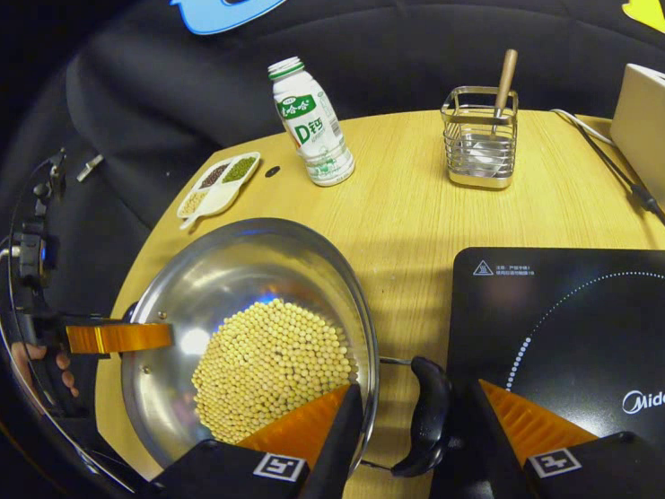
Question: What's the distance from my viewpoint to the white bottle at (312, 135)? I need it in centimetres.
Answer: 32.2

Question: Depth of the black induction cooktop at (608, 337) from the viewer? I need it in centimetres.
Answer: 10.8

Question: For the wooden stick at (507, 75) and pixel (192, 170), whose distance to the camera is larger?
Answer: pixel (192, 170)

Question: Which one is less deep in the scene, pixel (244, 368) or pixel (328, 381)?
Answer: pixel (328, 381)

Question: need distance the wooden stick at (507, 75) to the white bottle at (312, 135)
I need it in centimetres.
Answer: 24.4

Question: camera-to-pixel (513, 122) minus camera-to-pixel (462, 415)? I need it in centimetres.
Answer: 8.4

Question: how far away is the steel pot at (236, 279) from the camera in this shot
I need it in centimetres.
Answer: 26.1

